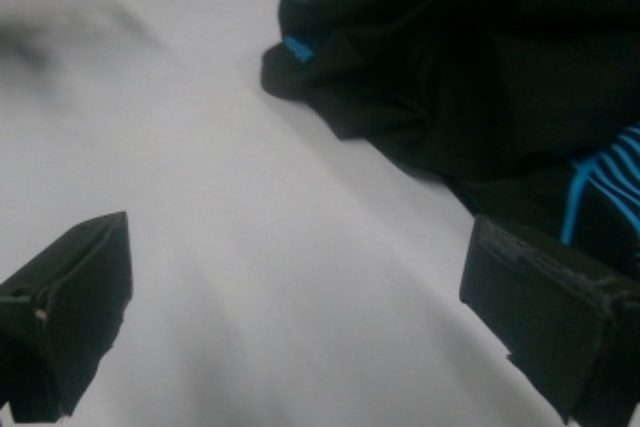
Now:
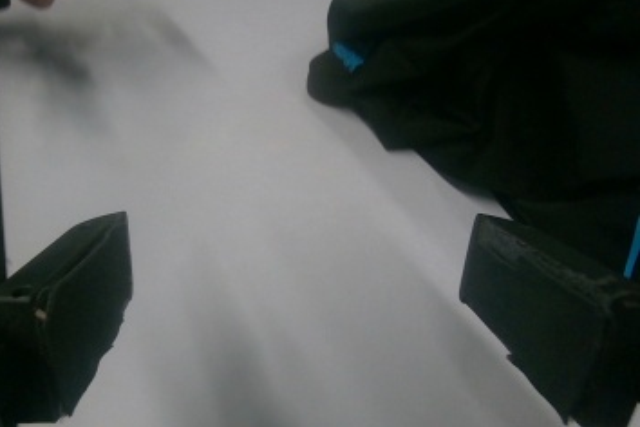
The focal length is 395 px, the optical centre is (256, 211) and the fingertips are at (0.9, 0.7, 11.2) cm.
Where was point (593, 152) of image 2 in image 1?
[527, 128]
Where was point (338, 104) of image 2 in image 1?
[292, 96]
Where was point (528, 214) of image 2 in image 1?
[474, 194]
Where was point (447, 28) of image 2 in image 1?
[389, 14]
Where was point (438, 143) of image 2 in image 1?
[387, 131]
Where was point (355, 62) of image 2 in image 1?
[306, 53]
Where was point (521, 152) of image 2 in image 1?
[464, 134]
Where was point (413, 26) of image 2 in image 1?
[358, 14]
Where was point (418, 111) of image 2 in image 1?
[368, 100]
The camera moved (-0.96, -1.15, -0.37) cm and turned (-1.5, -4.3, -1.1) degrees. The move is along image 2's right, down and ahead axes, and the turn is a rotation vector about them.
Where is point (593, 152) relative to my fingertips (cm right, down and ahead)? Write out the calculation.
Same point in image 1: (527, 128)
Lens distortion: small
With the camera's turn undone = (527, 128) rotated by (1.5, 4.3, 1.1) degrees = (577, 118)
Disparity in y = 118 - 152 = -34 px
Pixels from centre = 118 - 211 = -93 px
Depth = (focal length · move down - pixels from centre · move ahead) / disparity = (395 · (-1.15) - (-93) · (-0.37)) / (-34) = (-454.25 - 34.41) / (-34) = -488.66 / (-34) = 14.4 cm
Right of the camera ≈ 12.5 cm
Down from the camera ≈ -2.2 cm
Offset = (right, down, depth) - fingertips = (12.5, -2.2, 14.4) - (0.9, 0.7, 11.2) = (11.6, -2.9, 3.2) cm
Would closing now pinch that exact spot? no
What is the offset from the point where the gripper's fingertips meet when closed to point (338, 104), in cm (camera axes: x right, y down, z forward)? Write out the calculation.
Same point in image 1: (292, 96)
Lens distortion: small
With the camera's turn undone = (292, 96) rotated by (1.5, 4.3, 1.1) degrees = (325, 84)
Disparity in y = 84 - 104 = -20 px
Pixels from centre = 84 - 211 = -127 px
Depth = (focal length · move down - pixels from centre · move ahead) / disparity = (395 · (-1.15) - (-127) · (-0.37)) / (-20) = (-454.25 - 46.99) / (-20) = -501.24 / (-20) = 25.1 cm
Right of the camera = (x - centre x) · depth / focal length = (338 - 256) · 25.1 / 395 = 5.2 cm
Down from the camera = (y - centre y) · depth / focal length = (104 - 211) · 25.1 / 395 = -6.8 cm
Offset = (right, down, depth) - fingertips = (5.2, -6.8, 25.1) - (0.9, 0.7, 11.2) = (4.3, -7.5, 13.9) cm
Would closing now pinch that exact spot? no
